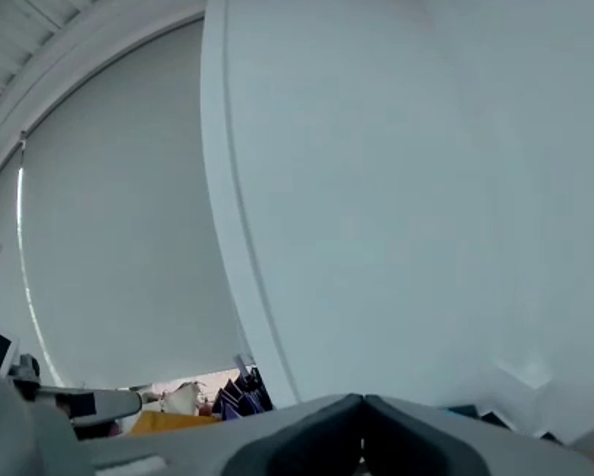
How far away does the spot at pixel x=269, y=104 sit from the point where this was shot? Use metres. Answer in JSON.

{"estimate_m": 0.784}

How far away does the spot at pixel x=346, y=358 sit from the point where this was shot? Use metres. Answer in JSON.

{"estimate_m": 0.684}

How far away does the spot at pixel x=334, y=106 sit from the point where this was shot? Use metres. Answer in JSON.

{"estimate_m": 0.754}

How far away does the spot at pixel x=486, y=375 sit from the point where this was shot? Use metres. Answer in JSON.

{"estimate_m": 0.594}

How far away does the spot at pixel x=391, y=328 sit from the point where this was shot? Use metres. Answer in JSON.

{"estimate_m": 0.672}

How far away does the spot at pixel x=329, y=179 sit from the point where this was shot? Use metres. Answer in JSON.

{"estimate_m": 0.734}

